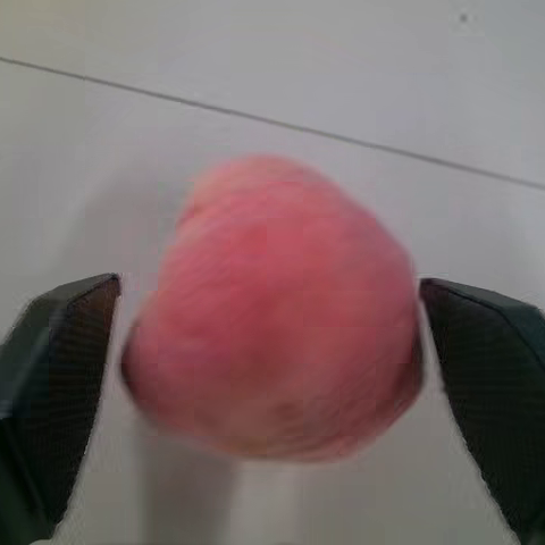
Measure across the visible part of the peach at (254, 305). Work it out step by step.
Actual size ≈ 5.5 cm
Edge pixels: (161, 265), (421, 378)
Apparent size = √((421 − 161)² + (378 − 265)²) = 283 px
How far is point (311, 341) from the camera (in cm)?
7.2
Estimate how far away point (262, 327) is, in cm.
7.1
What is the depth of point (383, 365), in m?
0.08
